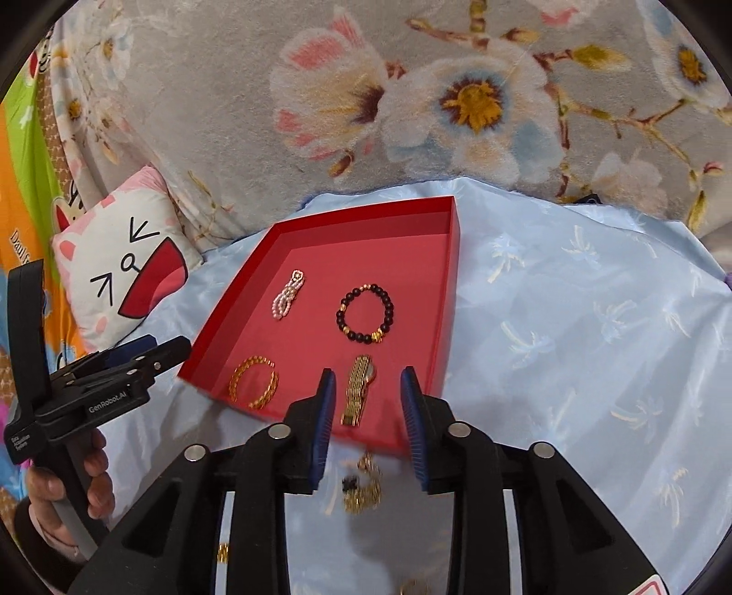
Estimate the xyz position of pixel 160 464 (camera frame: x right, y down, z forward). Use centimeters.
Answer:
(-22.1, 16.7, 20.7)

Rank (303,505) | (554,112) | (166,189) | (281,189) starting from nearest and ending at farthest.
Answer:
(303,505) < (554,112) < (281,189) < (166,189)

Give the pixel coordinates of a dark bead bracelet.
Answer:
[365,312]

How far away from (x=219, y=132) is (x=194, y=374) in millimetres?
358

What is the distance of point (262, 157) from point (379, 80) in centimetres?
22.0

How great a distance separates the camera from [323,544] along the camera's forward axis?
0.456 feet

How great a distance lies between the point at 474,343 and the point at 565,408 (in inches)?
3.70

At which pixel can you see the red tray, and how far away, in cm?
(256, 265), 34.1 cm

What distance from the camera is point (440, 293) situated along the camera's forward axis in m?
0.256

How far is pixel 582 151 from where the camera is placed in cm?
22.2

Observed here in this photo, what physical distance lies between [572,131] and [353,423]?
1.223 ft

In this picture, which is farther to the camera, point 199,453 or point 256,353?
point 256,353

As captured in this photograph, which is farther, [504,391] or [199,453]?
[504,391]

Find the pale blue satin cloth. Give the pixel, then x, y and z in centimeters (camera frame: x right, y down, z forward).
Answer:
(572, 320), at (17.2, 1.1, 19.3)

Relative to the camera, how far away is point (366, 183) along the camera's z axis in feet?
1.236

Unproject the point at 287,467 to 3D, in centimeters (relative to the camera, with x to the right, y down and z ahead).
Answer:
(-2.2, 4.4, 6.7)

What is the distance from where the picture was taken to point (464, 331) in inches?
9.12

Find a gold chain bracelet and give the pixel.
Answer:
(254, 382)

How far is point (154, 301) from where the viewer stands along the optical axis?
0.460 meters

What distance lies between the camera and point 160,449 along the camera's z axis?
22.2 centimetres

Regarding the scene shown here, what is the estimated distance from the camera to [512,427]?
0.539 ft

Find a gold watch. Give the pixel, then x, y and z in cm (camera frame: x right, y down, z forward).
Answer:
(359, 389), at (-0.6, 6.3, 21.3)
